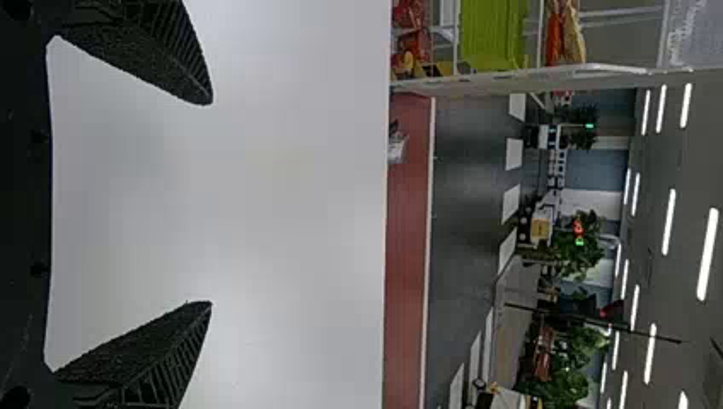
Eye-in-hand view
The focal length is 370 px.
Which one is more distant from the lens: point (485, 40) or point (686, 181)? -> Point (686, 181).
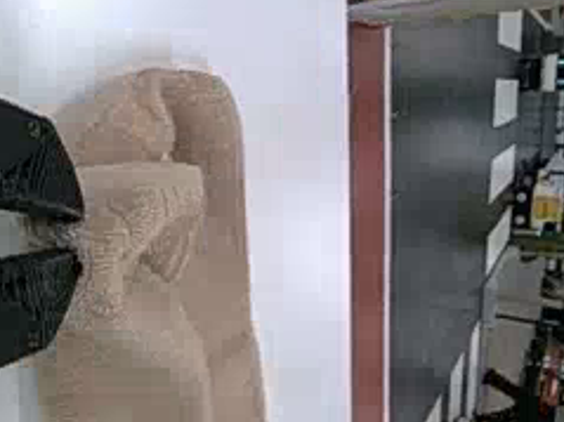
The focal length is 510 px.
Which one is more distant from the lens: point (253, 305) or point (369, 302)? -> Point (369, 302).
